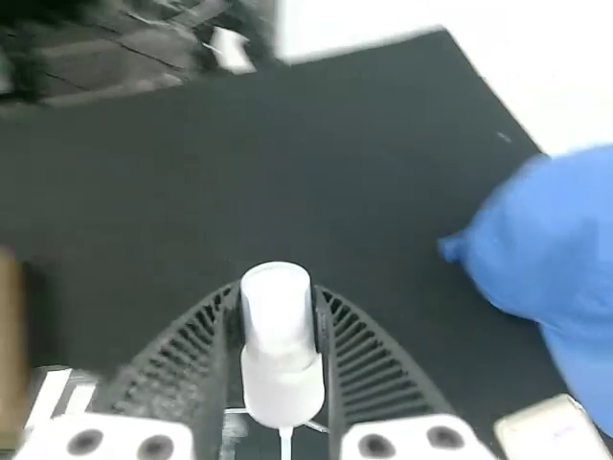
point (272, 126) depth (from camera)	45.1 centimeters
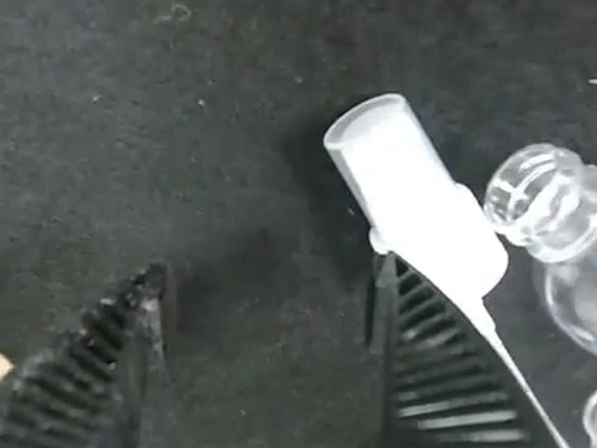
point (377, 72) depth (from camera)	13.3 centimeters
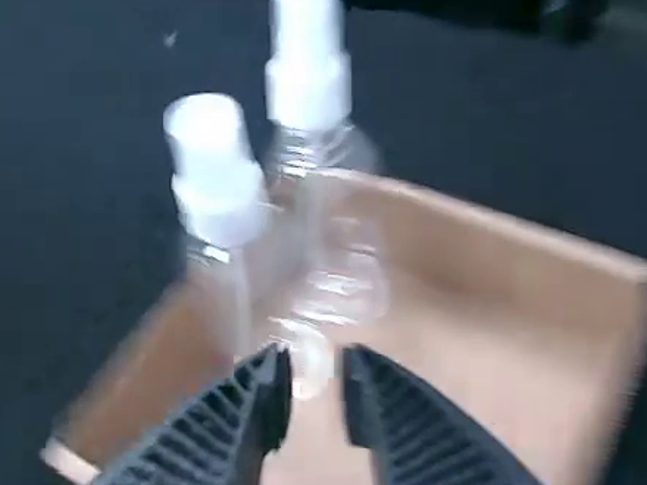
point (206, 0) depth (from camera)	40.4 centimeters
